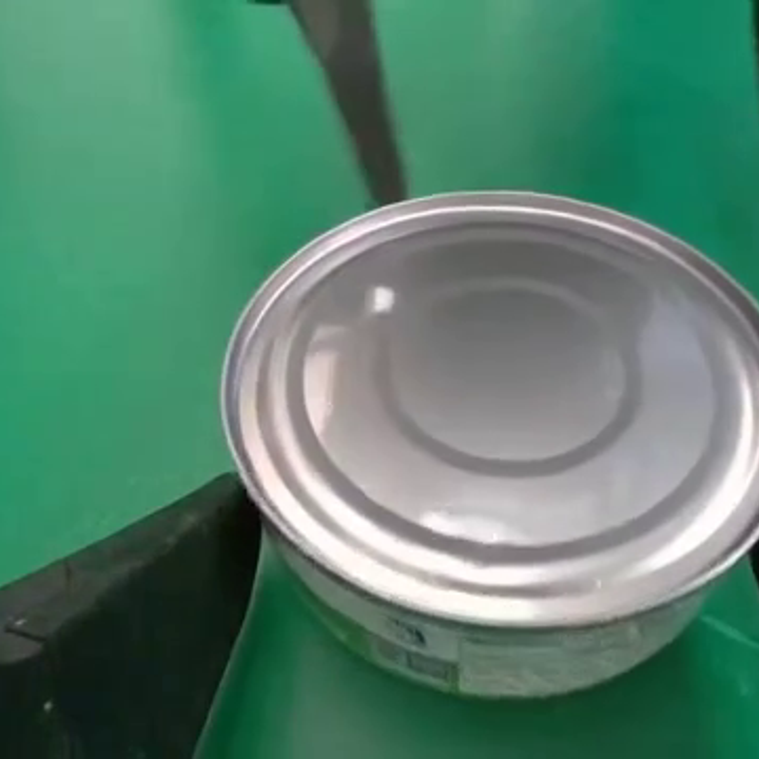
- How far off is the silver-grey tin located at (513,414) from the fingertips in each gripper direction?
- right by 0.0 cm, up by 1.6 cm, back by 0.3 cm
